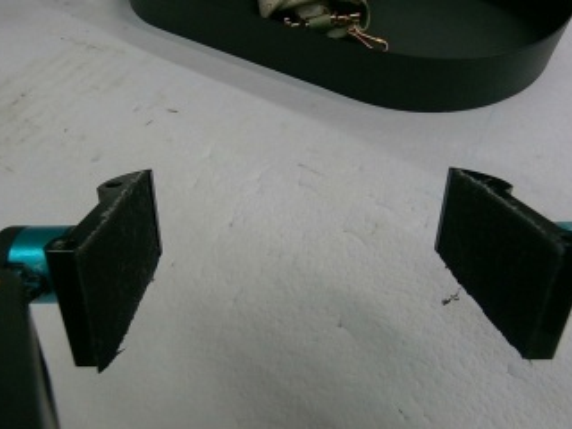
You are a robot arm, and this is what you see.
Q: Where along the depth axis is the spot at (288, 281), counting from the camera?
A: Roughly 14 cm from the viewpoint.
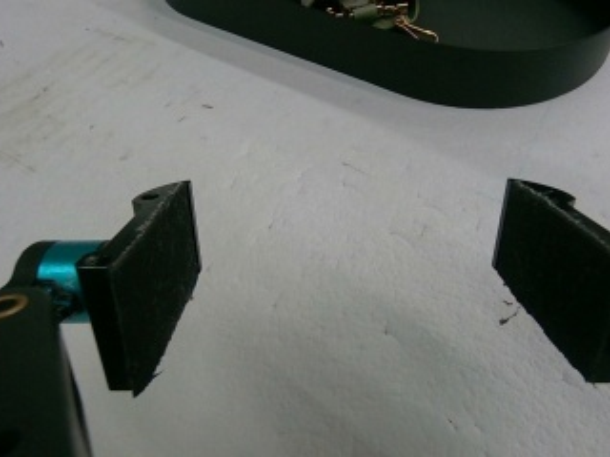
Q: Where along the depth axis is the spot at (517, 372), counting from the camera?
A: Roughly 12 cm from the viewpoint.
